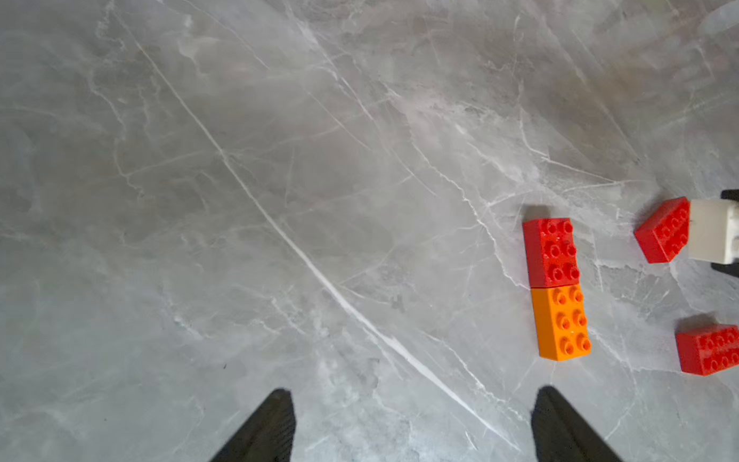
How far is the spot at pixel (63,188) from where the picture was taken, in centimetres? 20.1 cm
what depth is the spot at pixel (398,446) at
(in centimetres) 22.8 cm
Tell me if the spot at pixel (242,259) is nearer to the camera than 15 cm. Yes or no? No
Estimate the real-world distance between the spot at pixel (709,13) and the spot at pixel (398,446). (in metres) 0.596 m
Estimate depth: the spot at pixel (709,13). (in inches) 15.7 in
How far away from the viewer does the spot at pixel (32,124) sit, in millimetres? 201 mm
